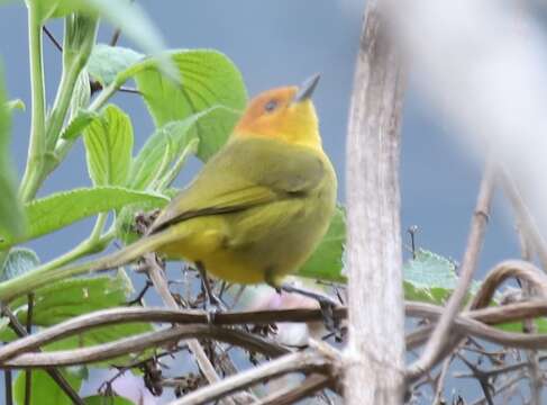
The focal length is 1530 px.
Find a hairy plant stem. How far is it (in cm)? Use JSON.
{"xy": [37, 108], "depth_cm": 61.1}
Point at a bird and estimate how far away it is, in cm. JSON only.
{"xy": [249, 198], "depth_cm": 74.9}
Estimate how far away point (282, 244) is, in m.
0.688
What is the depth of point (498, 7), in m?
0.385
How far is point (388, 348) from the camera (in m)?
0.446
